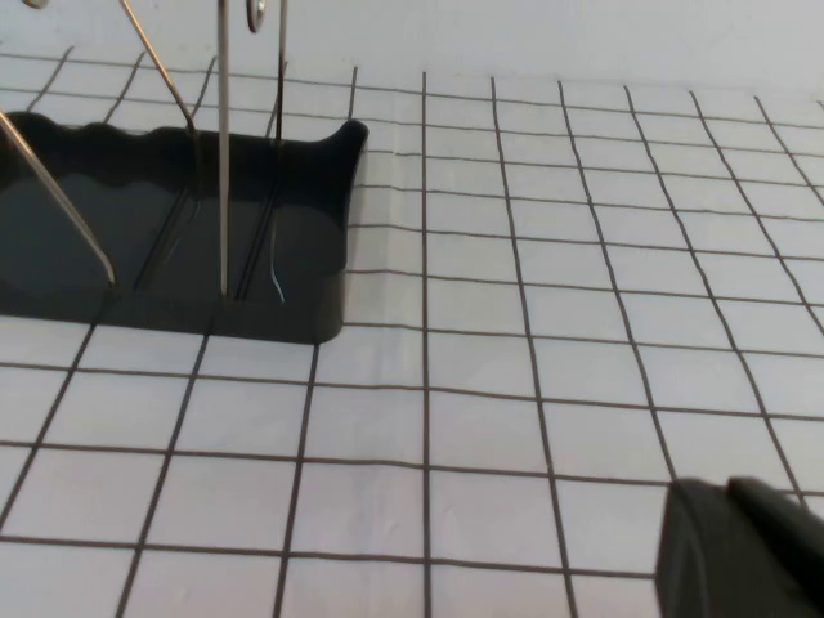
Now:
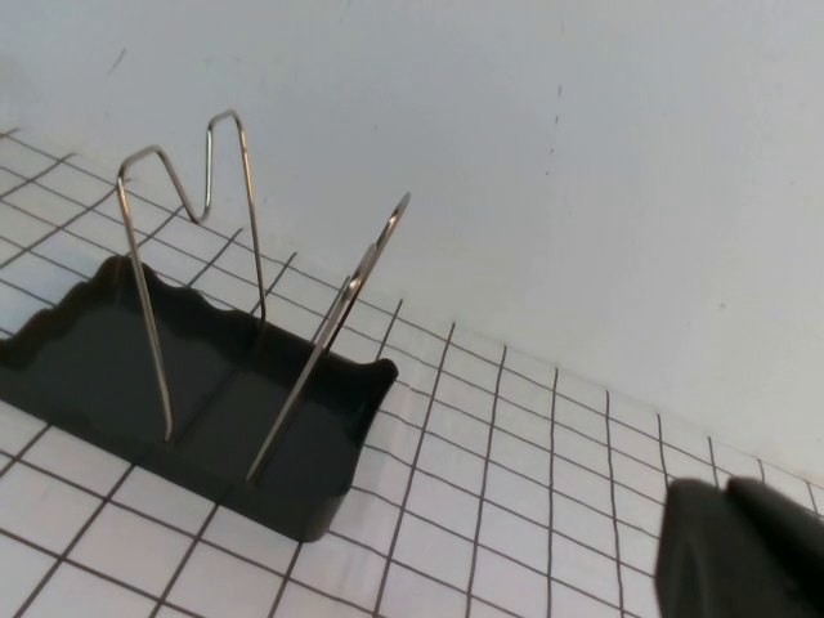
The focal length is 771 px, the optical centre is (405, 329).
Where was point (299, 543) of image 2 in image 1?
[315, 346]
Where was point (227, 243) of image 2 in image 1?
[133, 71]
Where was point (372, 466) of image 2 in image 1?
[375, 244]
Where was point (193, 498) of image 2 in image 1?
[176, 338]
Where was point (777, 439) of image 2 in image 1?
out of view
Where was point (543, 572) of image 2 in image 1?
[608, 287]
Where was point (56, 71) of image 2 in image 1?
out of view
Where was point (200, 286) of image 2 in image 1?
[114, 123]
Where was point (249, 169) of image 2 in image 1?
out of view
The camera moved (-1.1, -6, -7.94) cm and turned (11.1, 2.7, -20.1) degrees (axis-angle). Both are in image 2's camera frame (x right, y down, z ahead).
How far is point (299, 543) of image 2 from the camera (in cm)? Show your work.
Same point in image 1: (315, 346)
Lens distortion: small
Corrected for the turn = (315, 346) rotated by (-11.1, -2.7, 20.1) degrees = (250, 456)
Shift in y = 456 - 543 = -87 px
Pixels from centre = 456 - 329 = 127 px
Depth = (focal length * move down - pixels from centre * move ahead) / shift = (771 * (-6) - 127 * (-7.94)) / (-87) = (-4626 - (-1008.38)) / (-87) = -3617.62 / (-87) = 41.6 cm
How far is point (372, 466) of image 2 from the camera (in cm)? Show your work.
Same point in image 1: (375, 244)
Lens distortion: small
Corrected for the turn = (375, 244) rotated by (-11.1, -2.7, 20.1) degrees = (344, 379)
Shift in y = 379 - 466 = -87 px
Pixels from centre = 379 - 329 = 50 px
Depth = (focal length * move down - pixels from centre * move ahead) / shift = (771 * (-6) - 50 * (-7.94)) / (-87) = (-4626 - (-397)) / (-87) = -4229 / (-87) = 48.6 cm
